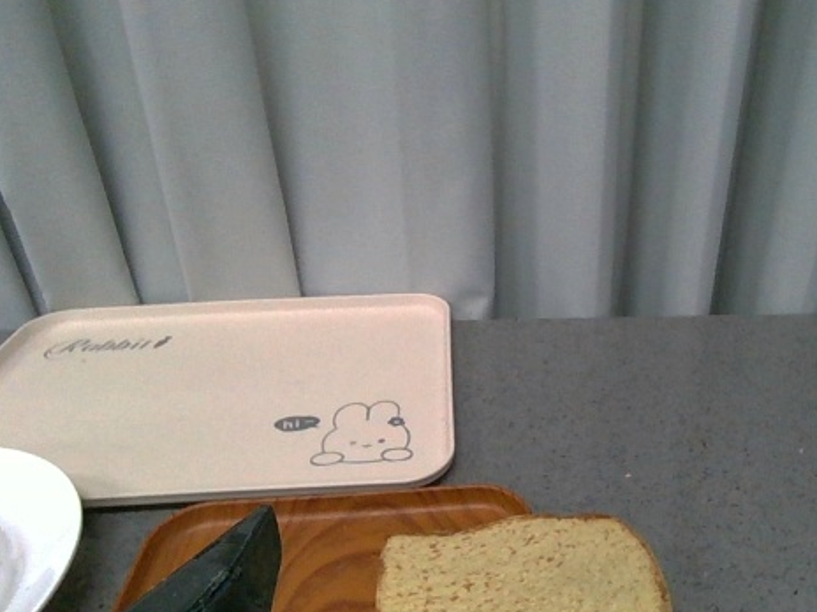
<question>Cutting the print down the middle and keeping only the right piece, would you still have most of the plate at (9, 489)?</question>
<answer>no</answer>
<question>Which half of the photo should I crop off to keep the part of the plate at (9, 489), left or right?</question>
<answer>right</answer>
